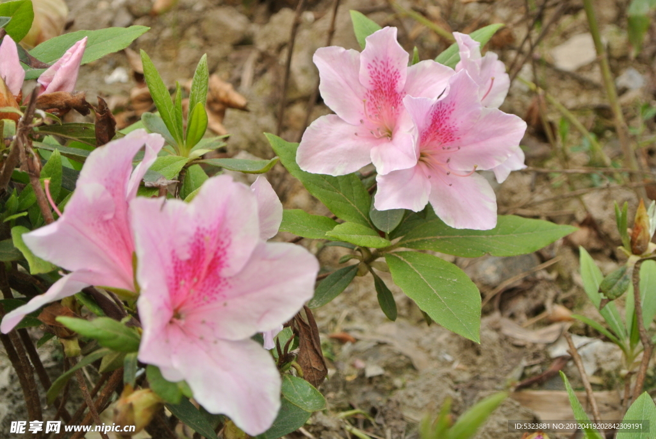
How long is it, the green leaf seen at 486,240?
7.6 cm

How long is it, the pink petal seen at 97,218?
4.4 cm

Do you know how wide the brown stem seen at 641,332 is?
0.3 cm

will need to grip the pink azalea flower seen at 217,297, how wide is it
7.0 cm

